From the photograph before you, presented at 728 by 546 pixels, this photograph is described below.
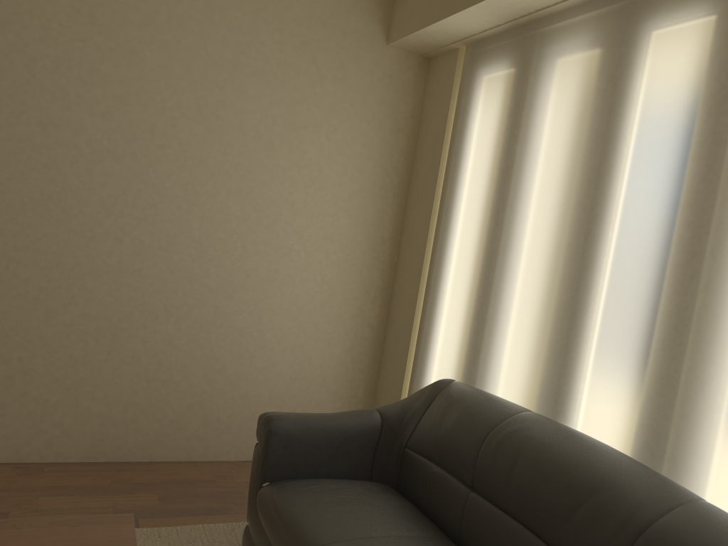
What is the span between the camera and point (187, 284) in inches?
139

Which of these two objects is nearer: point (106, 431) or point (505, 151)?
point (505, 151)

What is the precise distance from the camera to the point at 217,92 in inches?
136

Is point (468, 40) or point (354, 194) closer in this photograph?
point (468, 40)

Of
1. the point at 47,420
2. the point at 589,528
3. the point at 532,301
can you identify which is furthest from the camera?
the point at 47,420

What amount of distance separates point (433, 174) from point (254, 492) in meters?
2.03

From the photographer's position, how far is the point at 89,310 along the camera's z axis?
334cm

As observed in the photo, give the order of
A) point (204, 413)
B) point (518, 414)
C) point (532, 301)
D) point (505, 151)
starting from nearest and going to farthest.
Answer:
1. point (518, 414)
2. point (532, 301)
3. point (505, 151)
4. point (204, 413)

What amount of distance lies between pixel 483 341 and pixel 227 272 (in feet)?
4.92

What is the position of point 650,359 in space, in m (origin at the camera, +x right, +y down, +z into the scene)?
(0.98, 0.30, 2.16)

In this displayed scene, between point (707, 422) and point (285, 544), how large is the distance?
1446mm

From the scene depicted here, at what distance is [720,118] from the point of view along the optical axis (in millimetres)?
2029

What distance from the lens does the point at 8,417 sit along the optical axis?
3.25 m

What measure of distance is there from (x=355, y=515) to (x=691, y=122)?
5.89ft

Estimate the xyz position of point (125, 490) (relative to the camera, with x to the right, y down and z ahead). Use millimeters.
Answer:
(-1206, 1098, 3187)

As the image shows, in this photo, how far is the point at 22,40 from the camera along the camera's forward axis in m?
3.06

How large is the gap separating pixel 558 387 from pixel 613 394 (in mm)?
284

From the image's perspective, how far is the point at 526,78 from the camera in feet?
9.77

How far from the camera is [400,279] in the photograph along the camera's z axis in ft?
12.9

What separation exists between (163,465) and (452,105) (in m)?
2.63

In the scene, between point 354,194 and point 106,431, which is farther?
point 354,194

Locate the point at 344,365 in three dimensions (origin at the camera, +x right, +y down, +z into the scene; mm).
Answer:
(-123, 585, 3975)

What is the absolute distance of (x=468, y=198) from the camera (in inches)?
131
